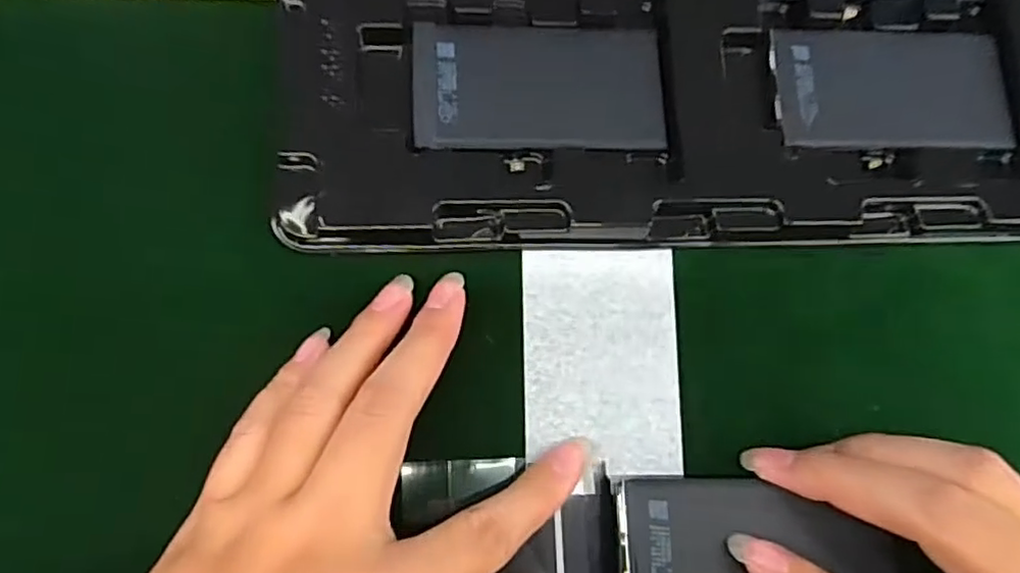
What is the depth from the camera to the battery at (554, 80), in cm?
22.2
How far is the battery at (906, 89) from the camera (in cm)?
22.8
